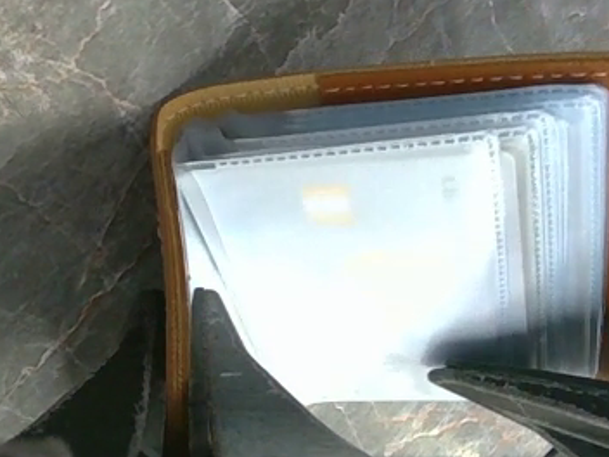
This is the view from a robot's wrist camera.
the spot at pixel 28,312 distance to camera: 13.6 cm
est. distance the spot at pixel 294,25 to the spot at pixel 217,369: 8.0 cm
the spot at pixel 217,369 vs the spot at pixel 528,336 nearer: the spot at pixel 217,369
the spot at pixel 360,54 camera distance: 16.8 cm
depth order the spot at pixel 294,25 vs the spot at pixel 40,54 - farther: the spot at pixel 294,25
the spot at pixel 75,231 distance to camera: 13.6 cm
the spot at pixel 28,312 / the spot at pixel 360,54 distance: 9.0 cm
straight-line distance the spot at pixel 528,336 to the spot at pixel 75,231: 9.4 cm
